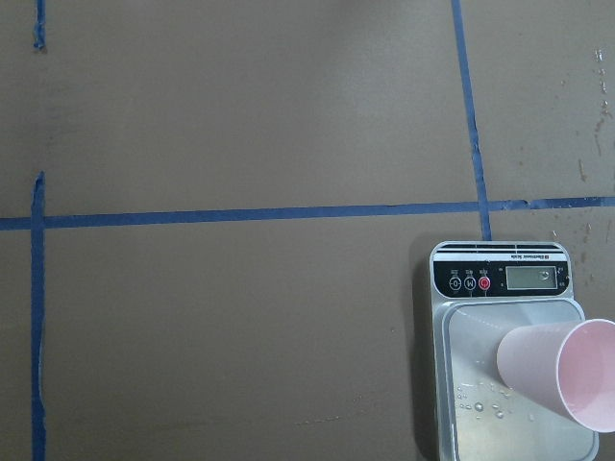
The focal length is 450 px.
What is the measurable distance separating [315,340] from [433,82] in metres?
0.281

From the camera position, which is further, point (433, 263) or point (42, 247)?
point (433, 263)

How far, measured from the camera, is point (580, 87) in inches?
19.20

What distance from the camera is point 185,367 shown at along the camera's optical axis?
0.370 metres

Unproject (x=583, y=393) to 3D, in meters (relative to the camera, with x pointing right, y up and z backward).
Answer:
(0.221, -0.129, -0.357)

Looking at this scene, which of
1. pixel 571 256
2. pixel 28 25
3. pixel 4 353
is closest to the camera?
pixel 4 353

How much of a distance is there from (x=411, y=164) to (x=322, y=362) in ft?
0.674

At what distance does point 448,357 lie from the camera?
1.249 ft

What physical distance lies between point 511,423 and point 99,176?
16.11 inches

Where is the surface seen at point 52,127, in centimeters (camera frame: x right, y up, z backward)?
(-21.4, 8.9, -37.3)

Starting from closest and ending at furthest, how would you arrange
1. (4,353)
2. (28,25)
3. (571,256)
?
(4,353) < (28,25) < (571,256)

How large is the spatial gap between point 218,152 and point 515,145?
301mm

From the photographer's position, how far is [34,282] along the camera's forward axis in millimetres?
355

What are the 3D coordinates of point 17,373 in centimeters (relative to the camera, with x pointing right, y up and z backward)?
(-22.5, -10.9, -34.5)

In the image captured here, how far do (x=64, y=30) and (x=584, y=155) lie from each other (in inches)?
20.60

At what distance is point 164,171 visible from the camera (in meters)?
0.387

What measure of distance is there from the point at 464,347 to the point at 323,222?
0.164 meters

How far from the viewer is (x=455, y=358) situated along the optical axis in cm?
38.2

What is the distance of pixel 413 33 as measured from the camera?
454mm

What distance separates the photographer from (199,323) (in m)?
0.377

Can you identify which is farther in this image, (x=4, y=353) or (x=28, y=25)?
(x=28, y=25)

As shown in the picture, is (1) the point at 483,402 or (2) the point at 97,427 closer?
(2) the point at 97,427

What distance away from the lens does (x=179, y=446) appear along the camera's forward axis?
36.1 centimetres
